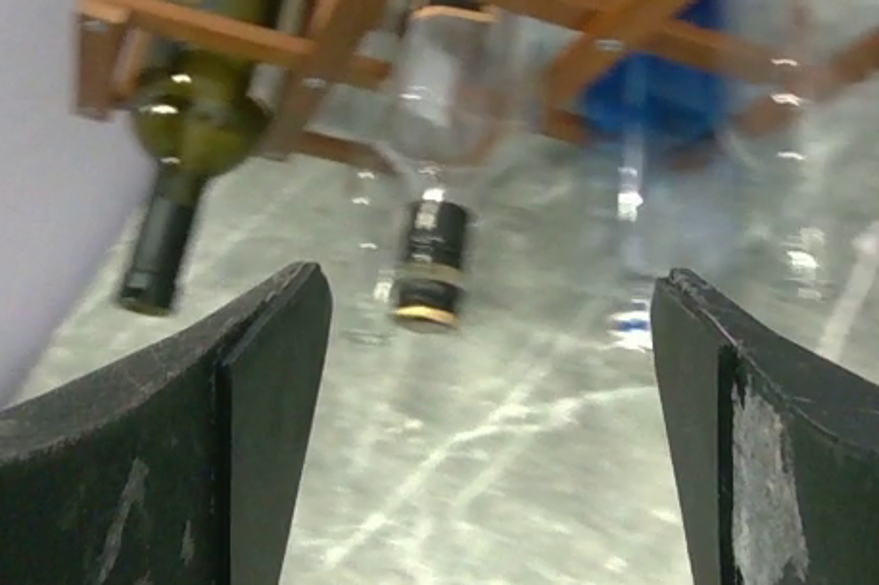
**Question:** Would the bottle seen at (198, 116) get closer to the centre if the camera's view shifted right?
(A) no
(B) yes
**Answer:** A

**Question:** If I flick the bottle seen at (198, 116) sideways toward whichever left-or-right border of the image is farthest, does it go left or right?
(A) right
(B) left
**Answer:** A

